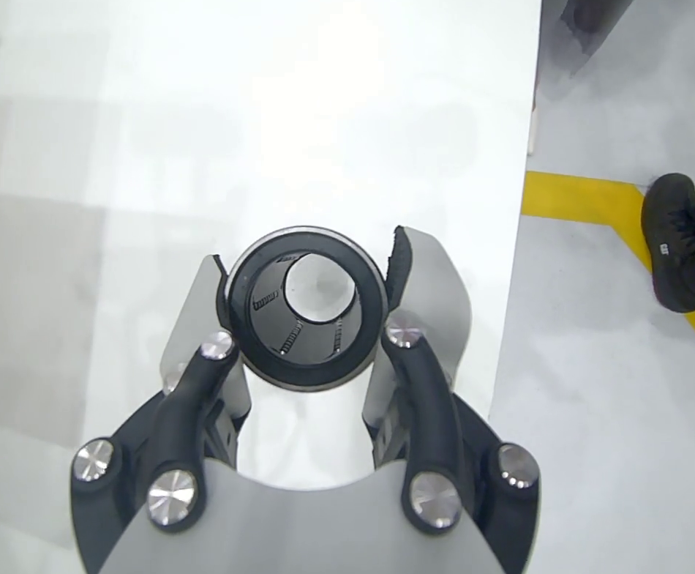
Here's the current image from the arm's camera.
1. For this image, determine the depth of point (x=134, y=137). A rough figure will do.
Point (x=134, y=137) is at a depth of 0.20 metres.
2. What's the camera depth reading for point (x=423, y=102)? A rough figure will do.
From the look of it, point (x=423, y=102) is 0.19 metres from the camera.
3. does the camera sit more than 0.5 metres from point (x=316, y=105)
No.
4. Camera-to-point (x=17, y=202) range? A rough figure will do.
Seen from the camera, point (x=17, y=202) lies at a depth of 0.21 metres.
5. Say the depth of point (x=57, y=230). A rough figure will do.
Point (x=57, y=230) has a depth from the camera of 0.21 metres.
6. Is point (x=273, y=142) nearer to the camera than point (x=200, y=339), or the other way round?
Comparing point (x=200, y=339) and point (x=273, y=142), the smaller distance from the camera belongs to point (x=200, y=339).
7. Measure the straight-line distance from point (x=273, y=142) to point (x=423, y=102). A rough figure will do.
Straight-line distance, point (x=273, y=142) to point (x=423, y=102): 0.09 metres.
